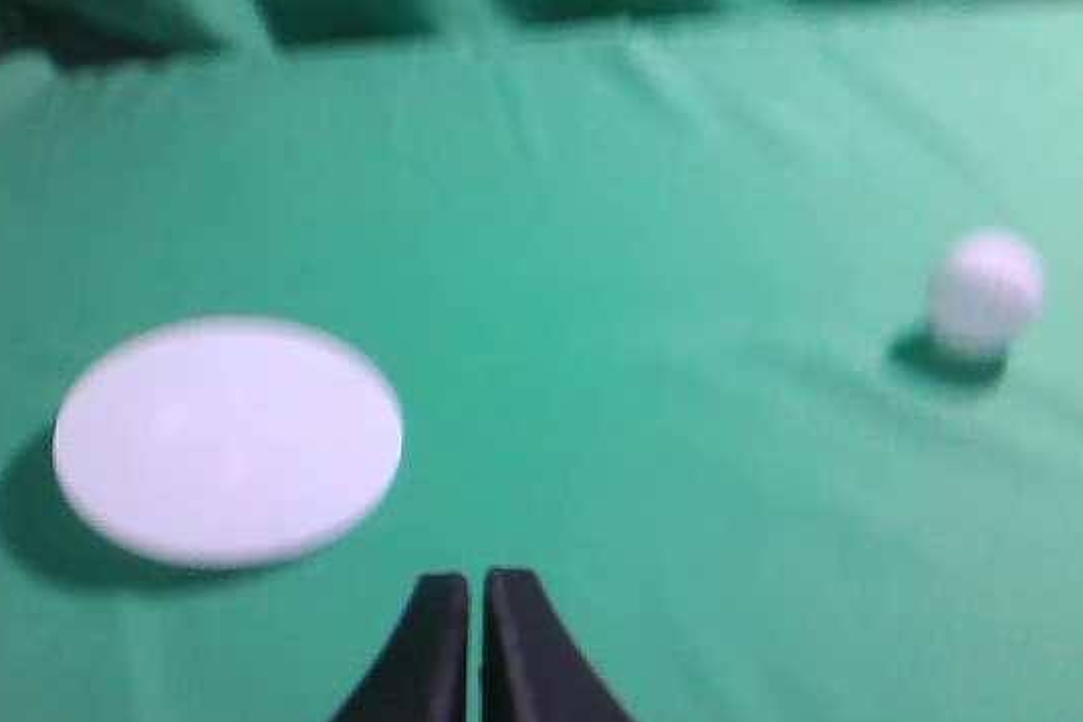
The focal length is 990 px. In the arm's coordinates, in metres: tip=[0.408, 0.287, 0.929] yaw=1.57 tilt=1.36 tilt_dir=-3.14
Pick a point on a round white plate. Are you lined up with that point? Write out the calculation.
Round white plate: at (222, 440)
Where the gripper would land, going straight down: below the image
Gap right in the image ~ -0.087 m
Gap up in the image ~ 0.198 m
Image right, in the arm's axes = (cos(yaw), sin(yaw)) = (cos(1.57), sin(1.57)) = (0.001, 1.000)
Image up, in the arm's axes = (-sin(yaw), cos(yaw)) = (-1.000, 0.001)
Move = gap right * image right + gap up * image up = -0.087 * (0.001, 1.000) + 0.198 * (-1.000, 0.001) = (-0.198, -0.087) m
Target = tip + move = (0.408, 0.287) + (-0.198, -0.087) = (0.210, 0.200) m
Distance to move = sqrt((-0.198)**2 + (-0.087)**2) = 0.216 m
Lined up (within 0.02 m)? 0.216 >= 0.02, so no
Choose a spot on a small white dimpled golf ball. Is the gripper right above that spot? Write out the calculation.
Small white dimpled golf ball: at (989, 287)
Where the gripper would land, going straight down: below the image
Gap right in the image ~ 0.194 m
Gap up in the image ~ 0.253 m
Image right, in the arm's axes = (cos(yaw), sin(yaw)) = (cos(1.57), sin(1.57)) = (0.001, 1.000)
Image up, in the arm's axes = (-sin(yaw), cos(yaw)) = (-1.000, 0.001)
Move = gap right * image right + gap up * image up = 0.194 * (0.001, 1.000) + 0.253 * (-1.000, 0.001) = (-0.253, 0.194) m
Target = tip + move = (0.408, 0.287) + (-0.253, 0.194) = (0.155, 0.481) m
Distance to move = sqrt((-0.253)**2 + 0.194**2) = 0.319 m
Lined up (within 0.02 m)? 0.319 >= 0.02, so no
